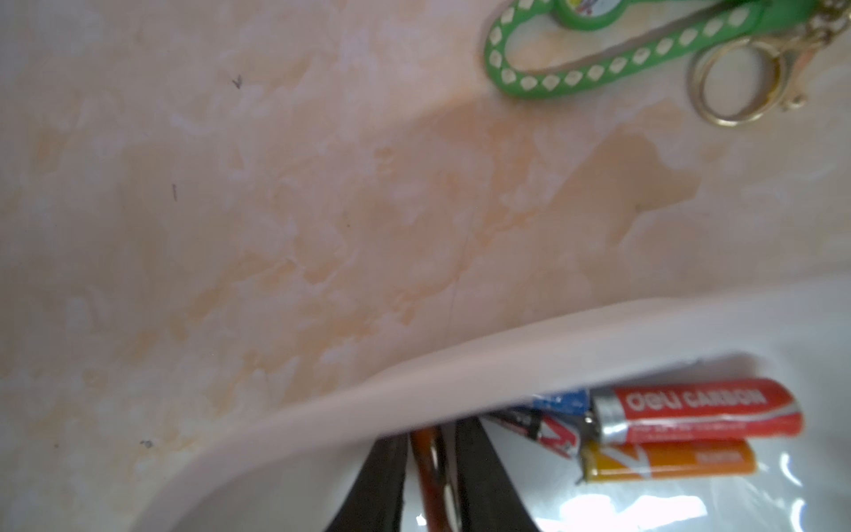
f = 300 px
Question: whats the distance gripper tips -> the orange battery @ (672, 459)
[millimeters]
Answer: 69 millimeters

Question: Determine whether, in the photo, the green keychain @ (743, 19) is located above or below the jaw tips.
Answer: above

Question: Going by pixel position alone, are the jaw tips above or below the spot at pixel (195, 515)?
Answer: above

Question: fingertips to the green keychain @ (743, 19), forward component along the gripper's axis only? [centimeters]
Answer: 4.4 centimeters

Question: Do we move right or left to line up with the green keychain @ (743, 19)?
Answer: right

